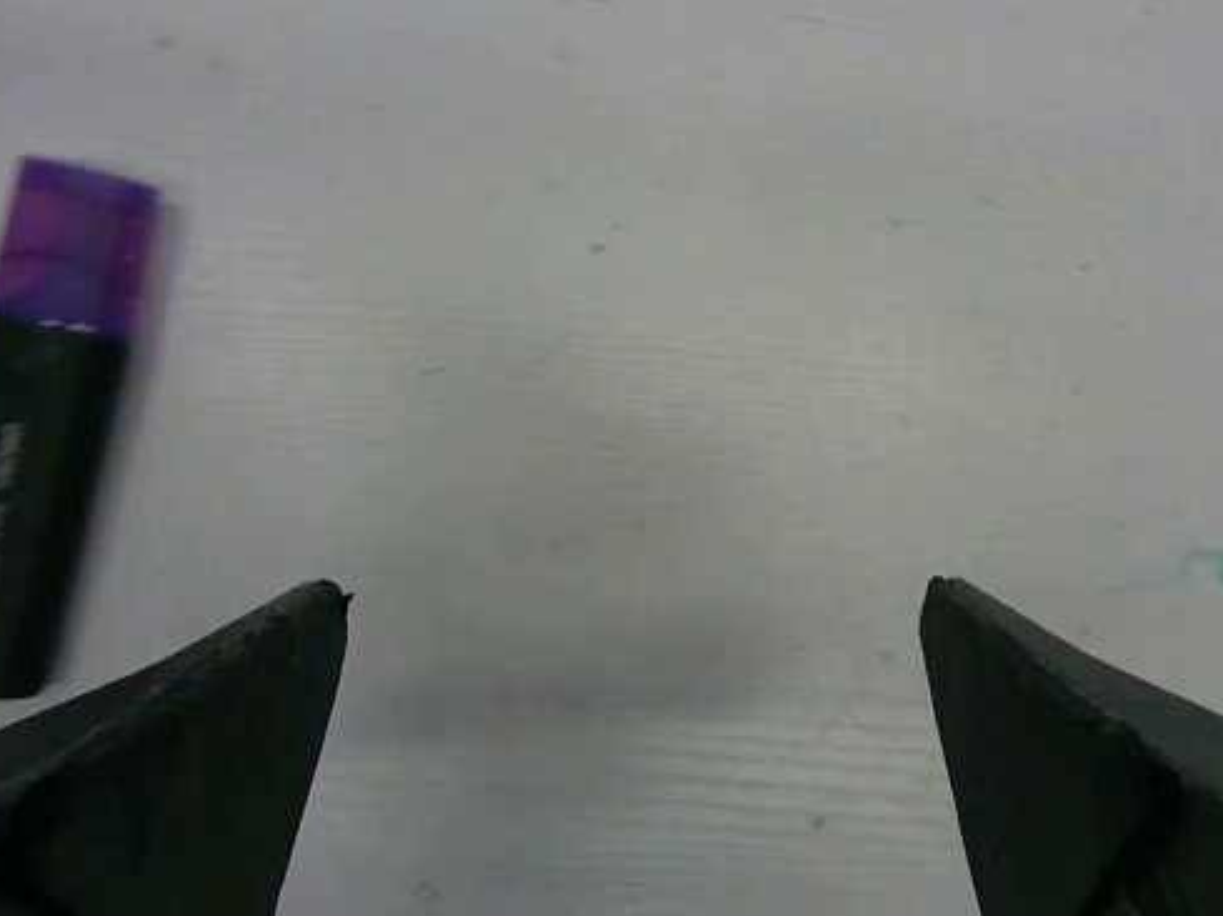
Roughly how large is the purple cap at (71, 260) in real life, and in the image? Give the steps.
Actual span ≈ 3.1 cm
Endpoints: (58, 323), (91, 171)
Span in pixels = √((91 − 58)² + (323 − 171)²) = 156 px
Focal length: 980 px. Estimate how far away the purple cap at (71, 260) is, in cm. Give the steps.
Depth = focal length × actual span ÷ span in pixels = 980 × 3.1 ÷ 156 = 19.5 cm
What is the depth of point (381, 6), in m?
0.215
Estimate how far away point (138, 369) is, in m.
0.203
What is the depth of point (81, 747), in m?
0.088
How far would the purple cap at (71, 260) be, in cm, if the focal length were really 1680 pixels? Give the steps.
Depth = focal length × actual span ÷ span in pixels = 1680 × 3.1 ÷ 156 = 33.4 cm
